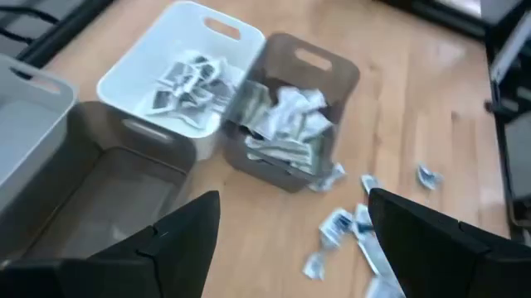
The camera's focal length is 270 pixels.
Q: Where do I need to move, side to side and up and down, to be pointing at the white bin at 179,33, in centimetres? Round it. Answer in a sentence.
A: That's 14 cm left and 9 cm up.
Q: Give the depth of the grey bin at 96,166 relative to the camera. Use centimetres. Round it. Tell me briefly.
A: Around 33 cm.
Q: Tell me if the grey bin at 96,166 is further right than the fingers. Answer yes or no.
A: no
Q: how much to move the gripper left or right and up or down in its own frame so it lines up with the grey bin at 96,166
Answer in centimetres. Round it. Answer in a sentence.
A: It's 22 cm left and 7 cm down.
